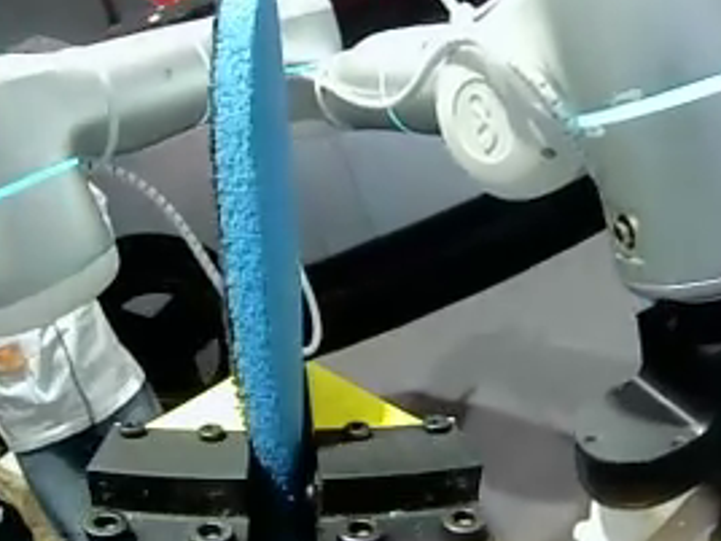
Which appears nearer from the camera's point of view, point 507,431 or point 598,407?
point 598,407

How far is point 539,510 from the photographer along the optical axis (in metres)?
0.516

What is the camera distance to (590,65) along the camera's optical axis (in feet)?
0.657

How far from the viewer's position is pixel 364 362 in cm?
98.2

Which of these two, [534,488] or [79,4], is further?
[79,4]

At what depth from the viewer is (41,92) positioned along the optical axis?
0.323 metres

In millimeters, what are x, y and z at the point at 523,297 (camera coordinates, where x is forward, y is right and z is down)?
(956, 279, 52)

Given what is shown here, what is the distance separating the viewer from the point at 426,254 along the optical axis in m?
2.854

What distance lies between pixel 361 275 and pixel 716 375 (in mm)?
2656

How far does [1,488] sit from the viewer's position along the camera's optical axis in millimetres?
1557

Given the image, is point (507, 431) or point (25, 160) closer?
point (25, 160)

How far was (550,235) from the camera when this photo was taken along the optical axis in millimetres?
2767

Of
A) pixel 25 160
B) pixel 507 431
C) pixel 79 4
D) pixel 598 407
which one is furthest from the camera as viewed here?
pixel 79 4

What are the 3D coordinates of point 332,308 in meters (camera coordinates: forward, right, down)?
(2.817, -0.136, 0.186)

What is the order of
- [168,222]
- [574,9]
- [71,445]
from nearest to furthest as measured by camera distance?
[574,9]
[71,445]
[168,222]

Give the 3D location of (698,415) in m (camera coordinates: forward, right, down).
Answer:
(0.206, 0.143, 0.067)

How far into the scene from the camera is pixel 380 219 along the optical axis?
2.772 metres

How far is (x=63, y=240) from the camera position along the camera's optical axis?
33.8cm

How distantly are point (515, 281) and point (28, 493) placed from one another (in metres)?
1.681

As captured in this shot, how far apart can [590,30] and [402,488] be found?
18.1cm

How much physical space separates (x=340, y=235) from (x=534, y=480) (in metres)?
2.267

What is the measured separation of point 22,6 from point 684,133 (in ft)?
21.628

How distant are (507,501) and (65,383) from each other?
969mm
